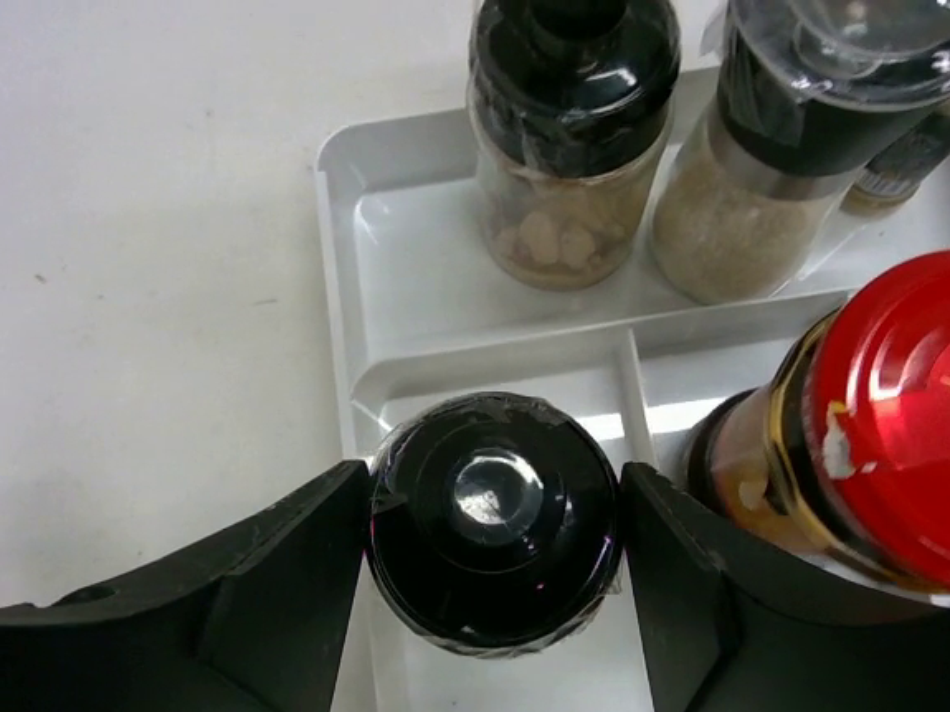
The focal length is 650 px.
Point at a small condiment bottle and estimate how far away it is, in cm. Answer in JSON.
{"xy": [572, 78], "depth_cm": 16.4}
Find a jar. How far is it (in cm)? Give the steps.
Location: (496, 537)
Edge pixels: (494, 393), (494, 656)
Size in the image = 656 − 393 = 263 px
Physical size ≈ 5.4 cm
Distance = focal length × physical size / size in the image = 650 × 5.4 / 263 = 13.3 cm
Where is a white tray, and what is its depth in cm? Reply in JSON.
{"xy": [433, 326], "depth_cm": 26.8}
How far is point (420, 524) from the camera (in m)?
0.127
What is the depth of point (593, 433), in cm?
25.6
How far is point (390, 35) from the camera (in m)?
0.303
